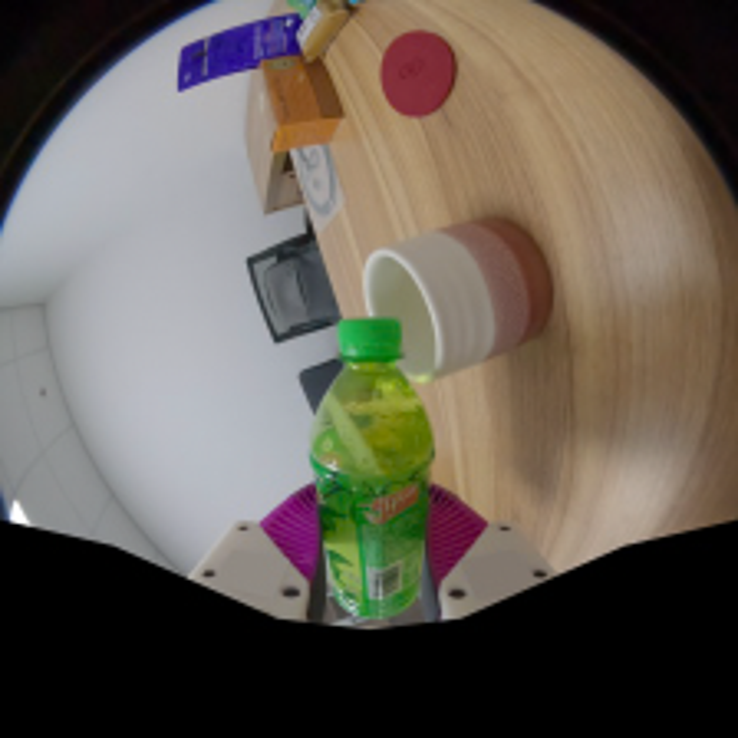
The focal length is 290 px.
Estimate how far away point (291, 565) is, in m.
0.072
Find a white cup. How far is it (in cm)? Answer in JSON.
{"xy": [453, 291], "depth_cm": 11.3}
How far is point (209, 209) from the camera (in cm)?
120.0
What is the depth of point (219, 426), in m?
1.466
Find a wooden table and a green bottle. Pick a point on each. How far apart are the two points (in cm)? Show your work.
Wooden table: pixel (594, 265), depth ≈ 10.0 cm
Green bottle: pixel (370, 472), depth ≈ 9.4 cm
Difference across the image ≈ 13.8 cm
Depth difference = 10.0 − 9.4 = 0.6 cm
Straight-line distance = √(difference across the image² + depth difference²) = √(13.8² + 0.6²) = 13.8 cm
